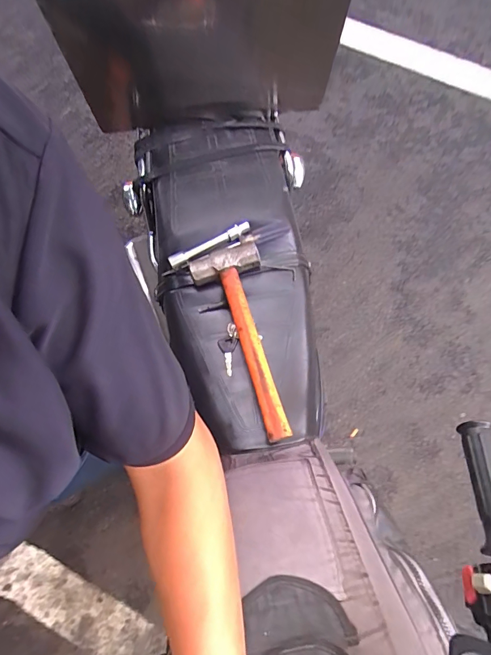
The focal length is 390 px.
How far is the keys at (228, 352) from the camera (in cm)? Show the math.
Opposite edges: (235, 325), (226, 374)
True size parallel to the image plane ≈ 8.3 cm
Apparent size = sqrt((235 - 226)^2 + (374 - 325)^2) = 50 px
Depth = focal length * true size / apparent size = 390 * 8.3 / 50 = 64.7 cm
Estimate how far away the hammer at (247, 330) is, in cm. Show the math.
Opposite edges: (220, 249), (283, 439)
True size parallel to the image plane ≈ 31.6 cm
Apparent size = sqrt((283 - 220)^2 + (439 - 249)^2) = 200 px
Depth = focal length * true size / apparent size = 390 * 31.6 / 200 = 61.6 cm
